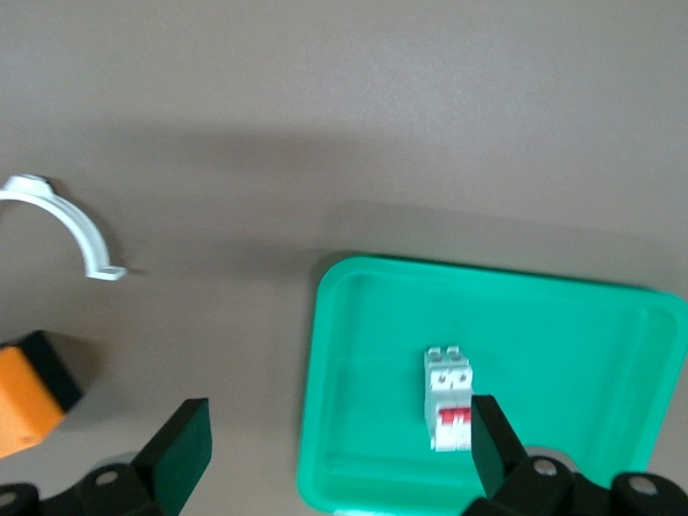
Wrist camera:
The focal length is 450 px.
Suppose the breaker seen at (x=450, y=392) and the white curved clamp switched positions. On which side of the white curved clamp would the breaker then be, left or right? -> Left
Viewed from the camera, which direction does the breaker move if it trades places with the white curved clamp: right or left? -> Left
